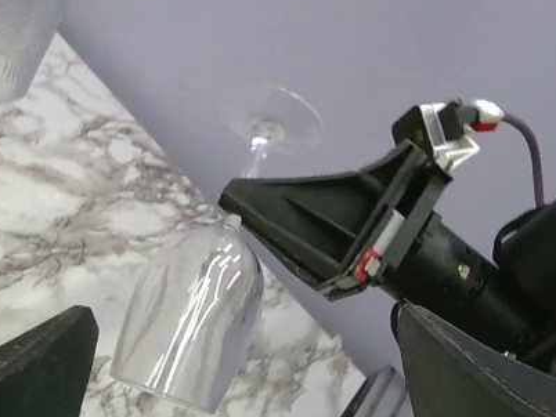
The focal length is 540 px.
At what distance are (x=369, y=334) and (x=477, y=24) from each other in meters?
0.413

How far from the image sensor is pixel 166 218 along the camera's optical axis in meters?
0.678

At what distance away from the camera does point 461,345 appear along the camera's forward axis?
110 millimetres

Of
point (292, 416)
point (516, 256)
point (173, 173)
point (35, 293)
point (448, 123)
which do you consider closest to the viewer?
point (516, 256)

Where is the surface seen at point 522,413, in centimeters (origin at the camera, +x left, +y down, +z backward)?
(-3.5, 3.0, -7.6)

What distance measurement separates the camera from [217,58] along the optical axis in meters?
0.751

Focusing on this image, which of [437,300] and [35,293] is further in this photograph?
[35,293]

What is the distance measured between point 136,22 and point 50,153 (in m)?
0.273

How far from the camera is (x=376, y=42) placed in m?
0.651

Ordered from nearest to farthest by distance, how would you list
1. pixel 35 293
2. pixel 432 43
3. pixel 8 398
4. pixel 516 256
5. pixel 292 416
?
pixel 8 398
pixel 516 256
pixel 35 293
pixel 292 416
pixel 432 43

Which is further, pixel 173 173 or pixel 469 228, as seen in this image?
pixel 173 173

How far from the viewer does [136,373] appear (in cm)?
24.9

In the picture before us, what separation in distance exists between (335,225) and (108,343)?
0.287 m

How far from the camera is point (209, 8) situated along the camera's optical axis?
2.425 feet

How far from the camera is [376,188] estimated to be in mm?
327

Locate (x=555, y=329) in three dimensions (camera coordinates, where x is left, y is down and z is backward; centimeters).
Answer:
(-16.6, 7.3, -32.0)

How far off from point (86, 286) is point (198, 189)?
312mm

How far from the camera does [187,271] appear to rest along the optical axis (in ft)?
0.866

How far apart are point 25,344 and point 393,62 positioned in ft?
1.978

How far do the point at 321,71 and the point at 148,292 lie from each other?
49.0 centimetres

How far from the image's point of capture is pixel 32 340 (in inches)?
4.43

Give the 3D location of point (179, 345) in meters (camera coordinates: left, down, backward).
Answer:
(0.047, 0.066, -0.254)

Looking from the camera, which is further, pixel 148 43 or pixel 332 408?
pixel 148 43
